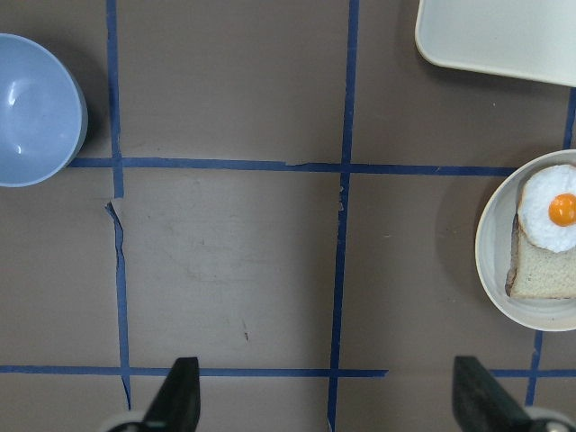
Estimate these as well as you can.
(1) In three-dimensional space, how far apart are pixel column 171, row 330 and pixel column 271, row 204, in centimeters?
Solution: 18.3 centimeters.
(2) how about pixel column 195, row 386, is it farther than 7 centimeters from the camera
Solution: Yes.
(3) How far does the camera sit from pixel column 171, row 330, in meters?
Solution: 0.471 meters.
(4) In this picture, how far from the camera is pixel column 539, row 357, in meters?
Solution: 0.495 meters.
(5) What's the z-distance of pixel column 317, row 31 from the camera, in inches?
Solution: 16.6 inches.
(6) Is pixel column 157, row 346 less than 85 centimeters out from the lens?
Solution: Yes.
